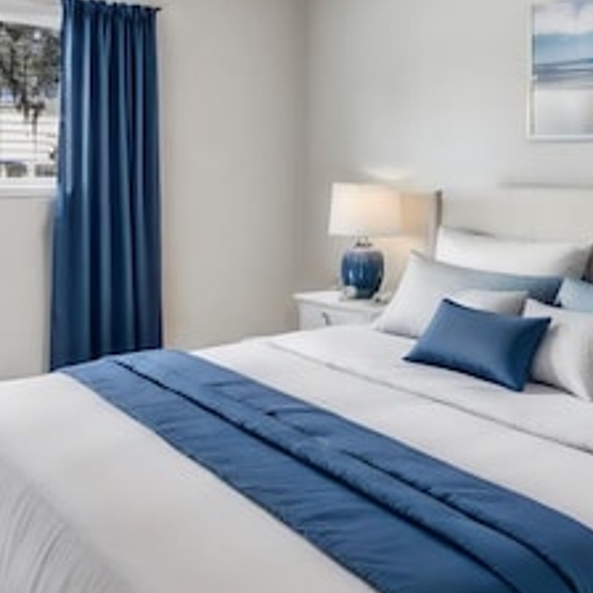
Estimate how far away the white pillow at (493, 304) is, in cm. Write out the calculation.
Endpoints: (447, 299), (527, 302)
Real size ≈ 29.5 cm
Size in pixels = √((527 − 447)² + (302 − 299)²) = 80 px
Focal length ≈ 840 px
Depth = focal length × real size / size in pixels = 840 × 29.5 / 80 = 309.8 cm
